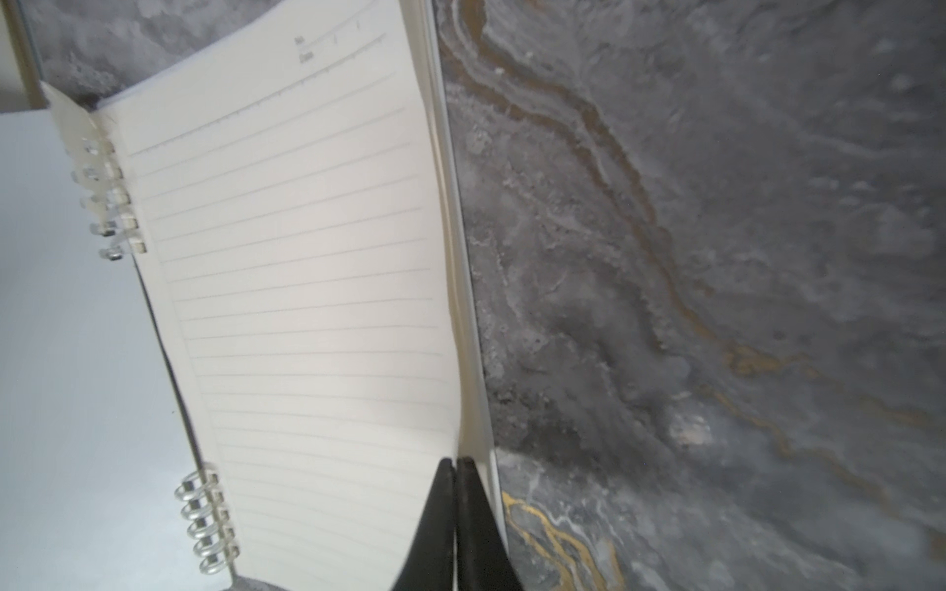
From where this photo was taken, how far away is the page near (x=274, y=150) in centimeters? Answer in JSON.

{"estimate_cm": 11.0}

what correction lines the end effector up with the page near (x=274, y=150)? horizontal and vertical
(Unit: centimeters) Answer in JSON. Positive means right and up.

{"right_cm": -6.3, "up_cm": 7.7}

